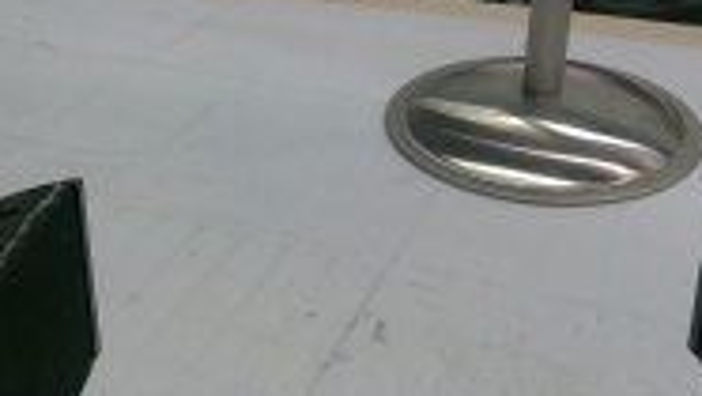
Would you say the point at (477, 394) lies more than 620 millimetres from where the camera is? -> no
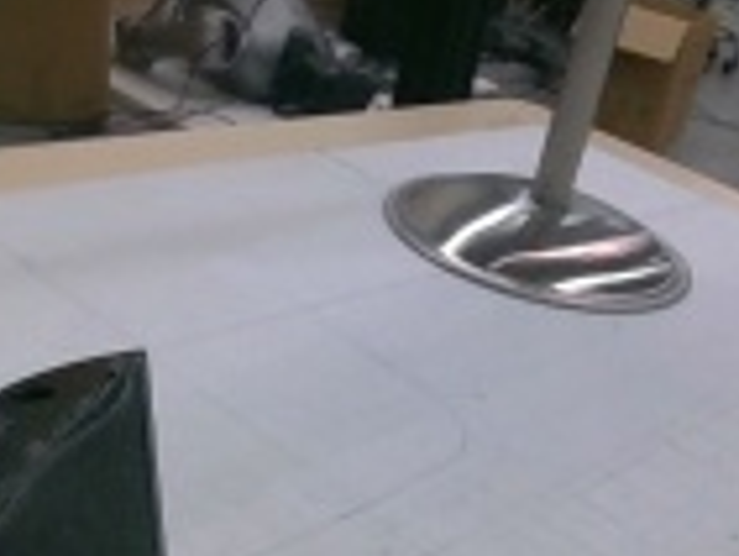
Would you say the point at (626, 469) lies more than 200 millimetres from where the camera is? -> yes
